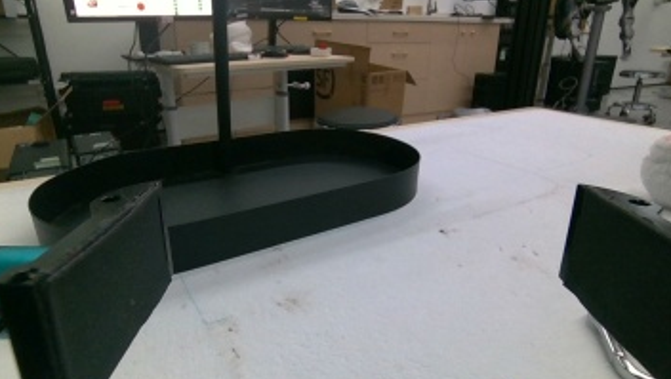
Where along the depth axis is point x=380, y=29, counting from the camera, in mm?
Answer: 2863 mm.
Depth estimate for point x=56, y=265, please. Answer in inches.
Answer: 2.4 in.
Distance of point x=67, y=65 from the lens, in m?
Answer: 2.510 m.
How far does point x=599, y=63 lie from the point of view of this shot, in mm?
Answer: 3506 mm.
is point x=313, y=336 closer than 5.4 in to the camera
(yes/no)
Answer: No.
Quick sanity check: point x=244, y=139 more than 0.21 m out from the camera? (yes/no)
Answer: Yes.
